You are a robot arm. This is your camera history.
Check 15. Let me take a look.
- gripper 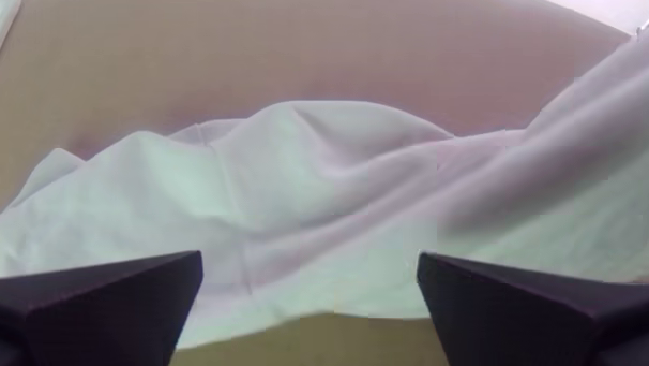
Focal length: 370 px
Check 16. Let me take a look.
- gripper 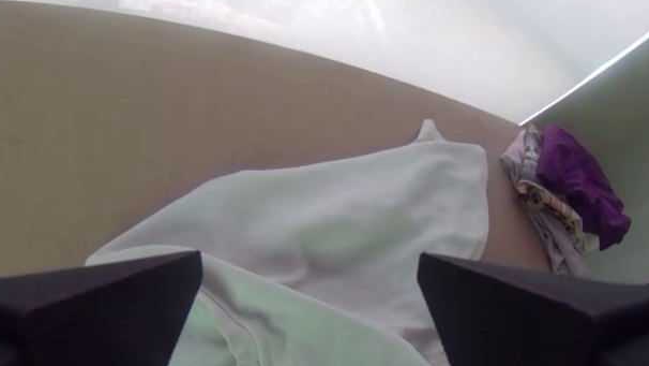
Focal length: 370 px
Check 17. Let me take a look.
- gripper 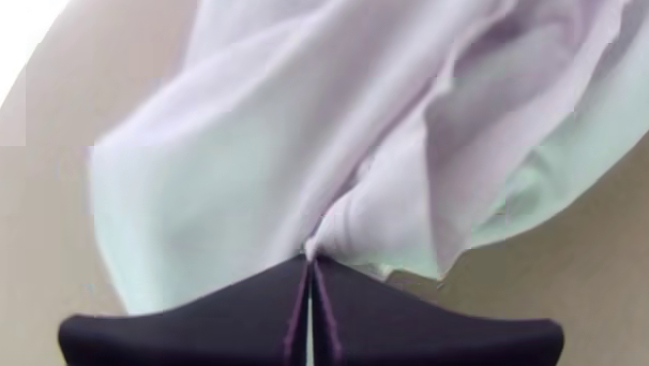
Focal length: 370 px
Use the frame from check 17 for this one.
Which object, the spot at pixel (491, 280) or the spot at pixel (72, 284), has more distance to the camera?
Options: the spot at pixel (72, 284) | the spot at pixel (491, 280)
the spot at pixel (72, 284)
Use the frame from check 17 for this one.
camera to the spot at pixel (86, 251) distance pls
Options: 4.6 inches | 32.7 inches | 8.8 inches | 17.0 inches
8.8 inches
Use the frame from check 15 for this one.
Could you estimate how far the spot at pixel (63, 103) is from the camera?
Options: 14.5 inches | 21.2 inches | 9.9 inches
9.9 inches
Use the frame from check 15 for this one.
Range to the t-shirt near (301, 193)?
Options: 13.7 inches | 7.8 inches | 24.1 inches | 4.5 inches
7.8 inches
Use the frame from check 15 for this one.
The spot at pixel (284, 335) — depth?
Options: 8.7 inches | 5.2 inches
8.7 inches
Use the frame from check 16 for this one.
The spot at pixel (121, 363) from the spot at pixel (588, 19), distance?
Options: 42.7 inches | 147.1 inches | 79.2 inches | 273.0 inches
42.7 inches
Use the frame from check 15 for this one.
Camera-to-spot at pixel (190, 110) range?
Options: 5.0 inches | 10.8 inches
10.8 inches
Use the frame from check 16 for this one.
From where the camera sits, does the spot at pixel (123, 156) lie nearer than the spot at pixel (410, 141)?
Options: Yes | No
Yes
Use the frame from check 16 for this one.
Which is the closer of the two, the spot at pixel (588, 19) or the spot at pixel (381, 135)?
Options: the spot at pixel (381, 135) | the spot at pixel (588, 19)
the spot at pixel (381, 135)
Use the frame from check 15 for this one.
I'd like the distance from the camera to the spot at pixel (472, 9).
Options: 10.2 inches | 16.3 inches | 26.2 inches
16.3 inches
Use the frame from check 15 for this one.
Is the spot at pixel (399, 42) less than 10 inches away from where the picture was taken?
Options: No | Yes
No
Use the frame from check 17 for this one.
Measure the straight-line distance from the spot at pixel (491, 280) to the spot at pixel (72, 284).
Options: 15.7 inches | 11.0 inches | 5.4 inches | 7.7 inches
11.0 inches
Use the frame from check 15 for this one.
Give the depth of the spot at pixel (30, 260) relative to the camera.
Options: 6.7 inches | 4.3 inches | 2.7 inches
6.7 inches
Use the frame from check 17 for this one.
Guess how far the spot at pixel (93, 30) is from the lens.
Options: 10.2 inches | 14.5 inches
10.2 inches
